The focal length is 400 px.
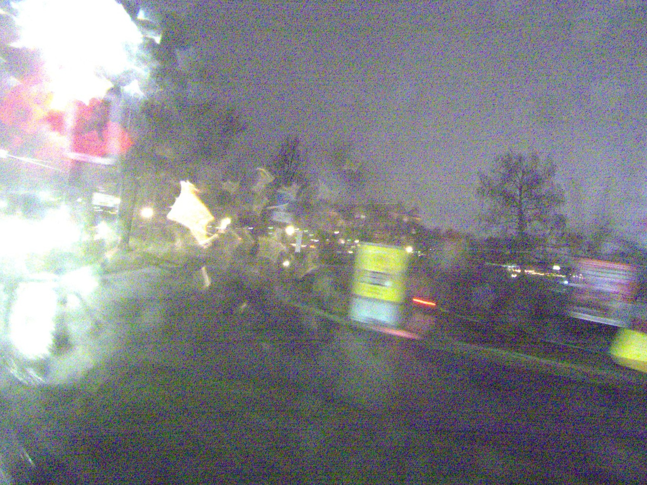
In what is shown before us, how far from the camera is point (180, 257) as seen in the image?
1801cm

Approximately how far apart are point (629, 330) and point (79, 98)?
11.8 metres

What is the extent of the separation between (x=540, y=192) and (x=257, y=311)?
32.1m

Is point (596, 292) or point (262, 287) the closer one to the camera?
point (596, 292)

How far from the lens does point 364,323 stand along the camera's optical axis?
7.22m

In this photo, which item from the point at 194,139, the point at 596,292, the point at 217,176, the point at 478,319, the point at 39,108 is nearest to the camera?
the point at 39,108

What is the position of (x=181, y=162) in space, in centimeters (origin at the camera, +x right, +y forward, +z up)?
(-965, 2789, 526)

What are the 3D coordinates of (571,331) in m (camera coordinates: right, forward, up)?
(5.14, 8.00, -1.77)

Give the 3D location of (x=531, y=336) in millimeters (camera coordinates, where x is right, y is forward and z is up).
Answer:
(4557, 8485, -1992)

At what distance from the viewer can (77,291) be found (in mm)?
7757

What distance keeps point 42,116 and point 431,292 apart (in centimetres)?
1076

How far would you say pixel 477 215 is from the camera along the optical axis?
34.8 meters

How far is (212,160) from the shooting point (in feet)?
60.4

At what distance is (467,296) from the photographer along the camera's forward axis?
10408mm

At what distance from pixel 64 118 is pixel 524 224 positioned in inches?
1348

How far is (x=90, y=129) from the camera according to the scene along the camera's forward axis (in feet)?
18.9

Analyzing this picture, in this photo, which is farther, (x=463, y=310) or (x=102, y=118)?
(x=463, y=310)

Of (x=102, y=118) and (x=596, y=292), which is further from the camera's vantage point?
(x=596, y=292)

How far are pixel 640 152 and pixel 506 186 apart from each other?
3346 centimetres

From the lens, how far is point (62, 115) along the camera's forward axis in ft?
18.0

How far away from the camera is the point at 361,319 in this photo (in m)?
7.33

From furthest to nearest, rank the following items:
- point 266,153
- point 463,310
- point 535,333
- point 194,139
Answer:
point 194,139
point 266,153
point 463,310
point 535,333

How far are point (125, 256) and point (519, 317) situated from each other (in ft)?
45.0
